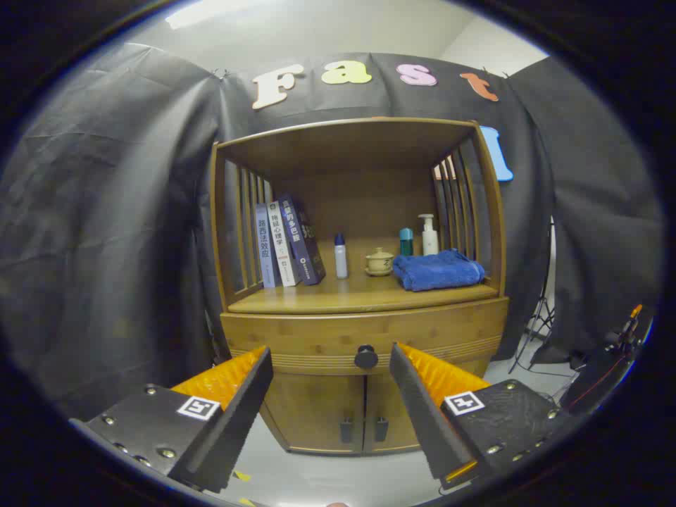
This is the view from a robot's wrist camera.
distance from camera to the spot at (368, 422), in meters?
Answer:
The camera is 0.387 meters from the spot at (368, 422).
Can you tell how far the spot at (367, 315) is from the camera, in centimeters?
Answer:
It's roughly 36.8 centimeters from the lens.
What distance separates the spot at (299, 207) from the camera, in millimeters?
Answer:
Roughly 651 millimeters.
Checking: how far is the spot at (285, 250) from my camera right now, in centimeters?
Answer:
58.4 centimeters, roughly.
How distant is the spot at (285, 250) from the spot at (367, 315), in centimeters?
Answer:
I get 31.1 centimeters.
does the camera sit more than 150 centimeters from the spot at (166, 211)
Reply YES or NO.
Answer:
NO
